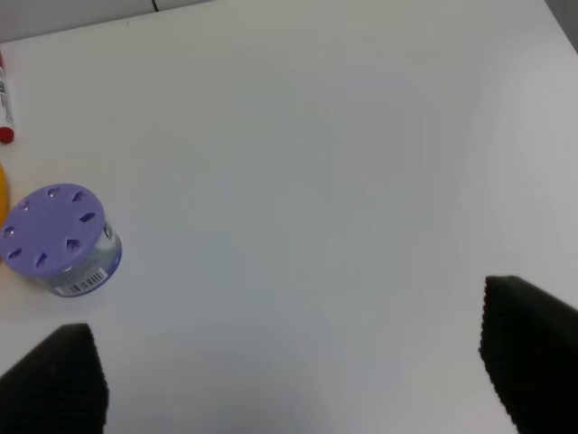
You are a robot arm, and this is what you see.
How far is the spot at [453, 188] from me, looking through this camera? 438 mm.
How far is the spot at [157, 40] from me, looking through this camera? 594 mm.
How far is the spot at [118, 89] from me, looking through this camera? 554 mm.
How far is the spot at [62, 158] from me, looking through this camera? 506 mm.
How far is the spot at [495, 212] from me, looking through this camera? 421 mm.
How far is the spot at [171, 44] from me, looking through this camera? 587 mm.
